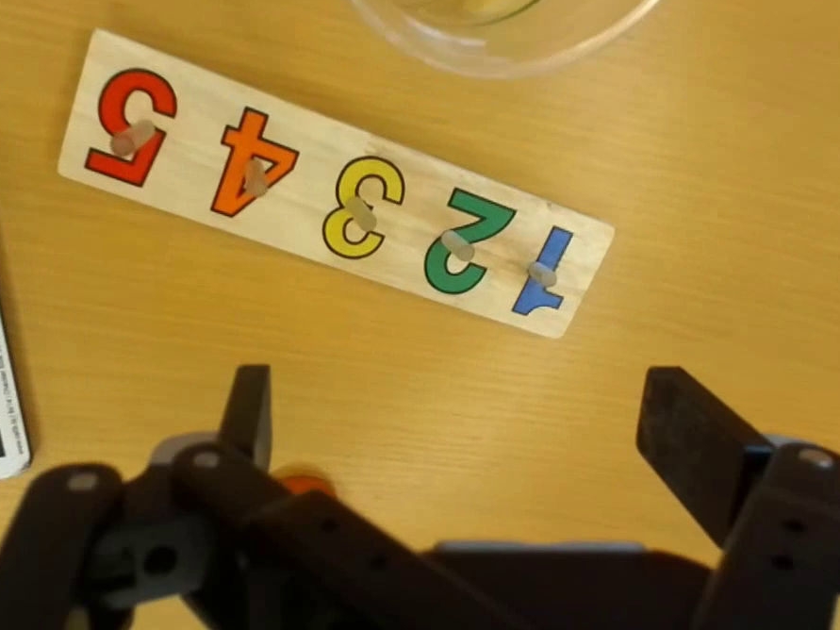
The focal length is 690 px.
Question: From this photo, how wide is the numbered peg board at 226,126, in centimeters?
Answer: It's about 5.3 cm across.

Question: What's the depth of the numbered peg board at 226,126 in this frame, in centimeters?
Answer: About 25.2 cm from the camera.

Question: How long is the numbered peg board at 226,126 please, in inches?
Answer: Estimated 8.4 in.

